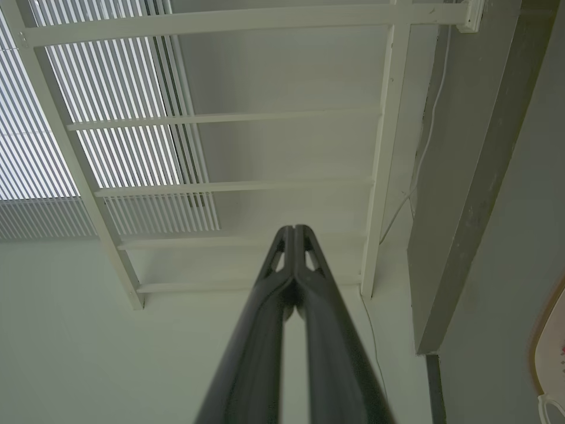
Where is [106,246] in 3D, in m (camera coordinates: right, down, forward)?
(-0.570, 0.112, 0.933)

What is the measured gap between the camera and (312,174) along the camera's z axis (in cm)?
105.3

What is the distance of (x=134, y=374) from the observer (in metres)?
1.002

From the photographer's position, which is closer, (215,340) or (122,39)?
(122,39)

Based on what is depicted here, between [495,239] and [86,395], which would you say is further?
[86,395]

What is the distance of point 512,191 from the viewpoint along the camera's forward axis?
0.607m

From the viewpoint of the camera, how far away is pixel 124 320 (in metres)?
1.072

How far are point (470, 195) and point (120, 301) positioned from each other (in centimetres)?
120.5

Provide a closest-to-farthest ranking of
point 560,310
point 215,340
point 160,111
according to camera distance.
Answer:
point 560,310
point 160,111
point 215,340

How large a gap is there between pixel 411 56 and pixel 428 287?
690 mm

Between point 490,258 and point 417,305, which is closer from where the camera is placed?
point 490,258

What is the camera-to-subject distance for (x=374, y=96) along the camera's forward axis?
0.912 m

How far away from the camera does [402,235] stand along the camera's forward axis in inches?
41.91

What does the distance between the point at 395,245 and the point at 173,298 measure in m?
0.853

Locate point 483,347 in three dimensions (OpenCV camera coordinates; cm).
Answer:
(52.2, 35.2, 73.0)

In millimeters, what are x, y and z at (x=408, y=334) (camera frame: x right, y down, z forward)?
(442, 431, 1005)

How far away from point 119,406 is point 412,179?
1.274 meters

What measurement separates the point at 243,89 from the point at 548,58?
741 millimetres

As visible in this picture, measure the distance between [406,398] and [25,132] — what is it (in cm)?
161.2

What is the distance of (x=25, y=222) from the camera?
3.904 feet

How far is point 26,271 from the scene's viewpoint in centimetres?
116.0

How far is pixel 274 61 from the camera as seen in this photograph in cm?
86.5

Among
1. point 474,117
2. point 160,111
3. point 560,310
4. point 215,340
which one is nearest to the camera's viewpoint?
point 560,310
